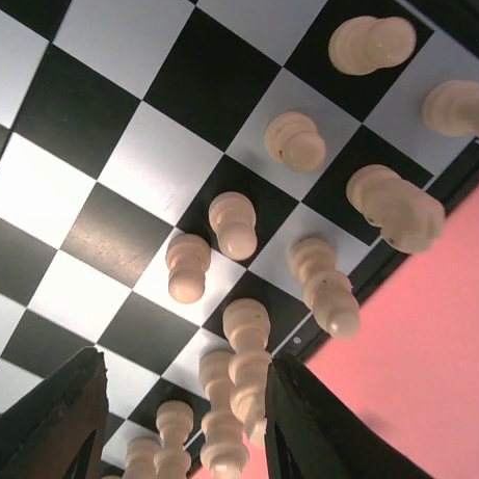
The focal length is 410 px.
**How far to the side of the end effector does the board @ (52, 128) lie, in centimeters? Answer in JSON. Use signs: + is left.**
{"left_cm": 4.6}

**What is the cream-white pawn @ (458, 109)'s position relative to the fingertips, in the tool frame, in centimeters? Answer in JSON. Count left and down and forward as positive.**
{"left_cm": -7.5, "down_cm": -5.3, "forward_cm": 4.7}

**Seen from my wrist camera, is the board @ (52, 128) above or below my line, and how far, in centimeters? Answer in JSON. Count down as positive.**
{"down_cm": -4.4}

